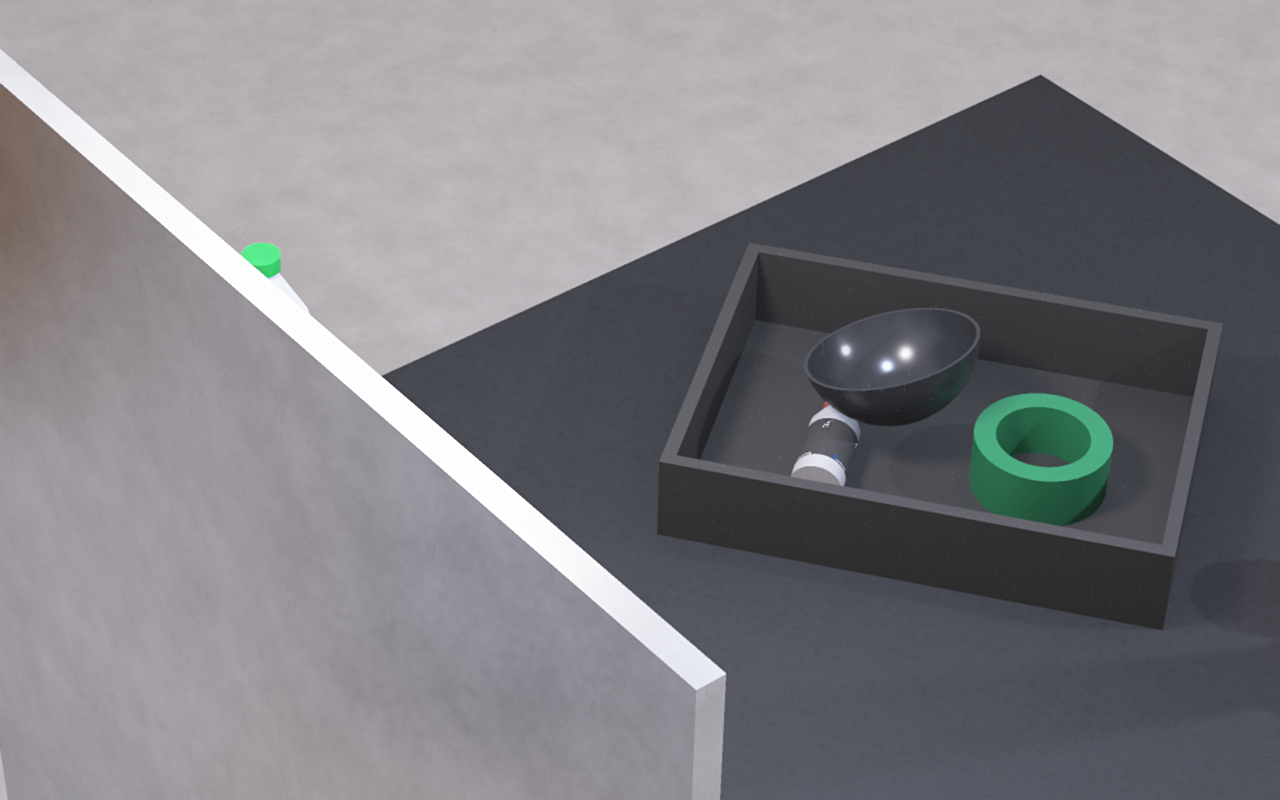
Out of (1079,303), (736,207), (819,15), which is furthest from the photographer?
(819,15)

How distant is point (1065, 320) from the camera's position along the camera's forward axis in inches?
105.21

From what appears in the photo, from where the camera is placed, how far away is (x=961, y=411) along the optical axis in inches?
104.93

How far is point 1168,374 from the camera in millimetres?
2678

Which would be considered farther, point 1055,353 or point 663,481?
point 1055,353

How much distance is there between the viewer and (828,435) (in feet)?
8.434

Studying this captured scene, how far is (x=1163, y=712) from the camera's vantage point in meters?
2.397

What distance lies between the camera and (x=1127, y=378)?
2.692 meters

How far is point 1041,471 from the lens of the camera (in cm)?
253.2

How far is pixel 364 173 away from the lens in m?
4.447

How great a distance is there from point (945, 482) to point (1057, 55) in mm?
2226

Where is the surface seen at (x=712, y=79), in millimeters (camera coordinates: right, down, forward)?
(105, -462, 4648)

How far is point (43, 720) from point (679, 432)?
54.8 centimetres

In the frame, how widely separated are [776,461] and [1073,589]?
281 mm

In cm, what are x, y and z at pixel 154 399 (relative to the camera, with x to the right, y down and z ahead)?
(-31.6, 0.0, 209.6)

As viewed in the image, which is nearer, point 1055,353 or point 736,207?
point 1055,353

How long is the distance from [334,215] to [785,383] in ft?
5.832
